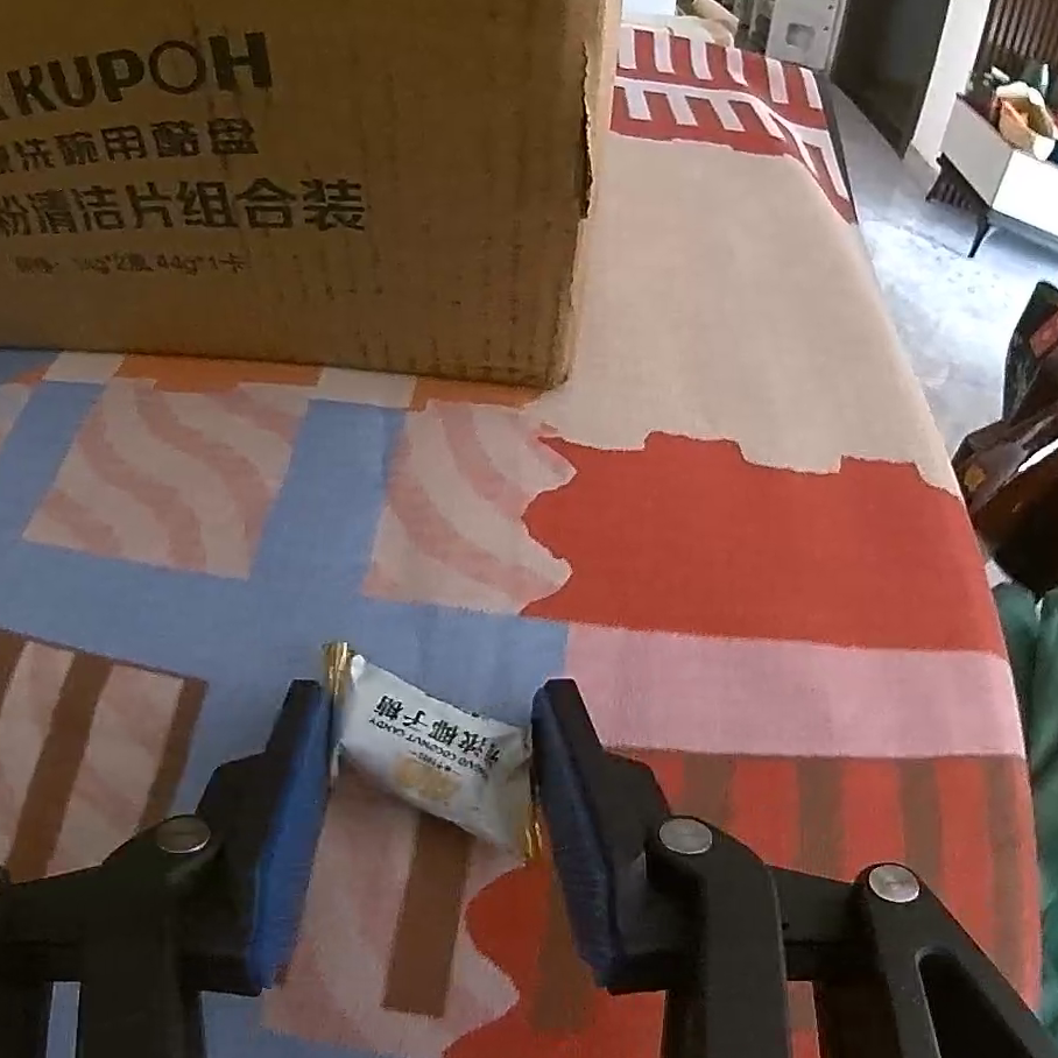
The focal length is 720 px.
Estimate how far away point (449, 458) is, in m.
0.164
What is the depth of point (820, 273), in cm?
21.0
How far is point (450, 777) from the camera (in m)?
0.112
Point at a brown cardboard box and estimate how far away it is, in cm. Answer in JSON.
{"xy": [242, 54], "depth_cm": 11.1}
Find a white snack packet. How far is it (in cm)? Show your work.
Location: (463, 769)
Edges: (404, 798), (448, 702)
Span in pixels = sqrt((448 - 404)^2 + (798 - 702)^2) = 106 px
Actual span ≈ 1.8 cm
Depth = focal length * actual span / span in pixels = 720 * 1.8 / 106 = 12.2 cm
